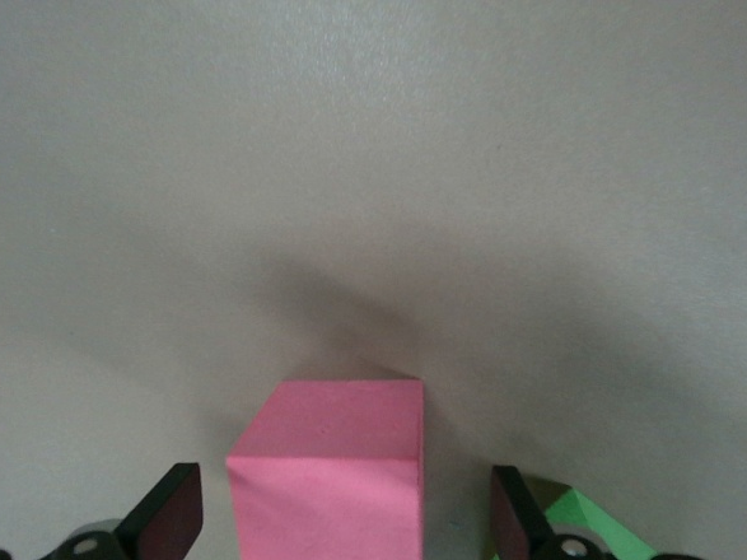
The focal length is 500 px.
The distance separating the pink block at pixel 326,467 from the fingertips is 3 centimeters.
